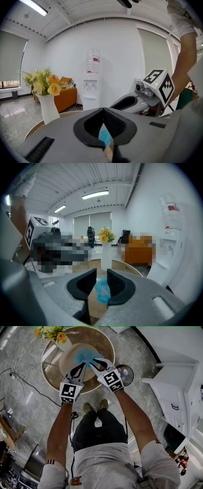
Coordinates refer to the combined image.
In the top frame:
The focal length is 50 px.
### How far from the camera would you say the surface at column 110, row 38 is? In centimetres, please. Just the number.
107.5

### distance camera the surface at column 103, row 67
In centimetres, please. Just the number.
112.4

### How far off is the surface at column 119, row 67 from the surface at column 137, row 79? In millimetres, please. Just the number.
457

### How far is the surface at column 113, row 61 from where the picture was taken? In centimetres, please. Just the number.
108.2

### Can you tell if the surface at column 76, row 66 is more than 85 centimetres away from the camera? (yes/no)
yes

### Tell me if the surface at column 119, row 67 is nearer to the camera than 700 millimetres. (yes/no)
no

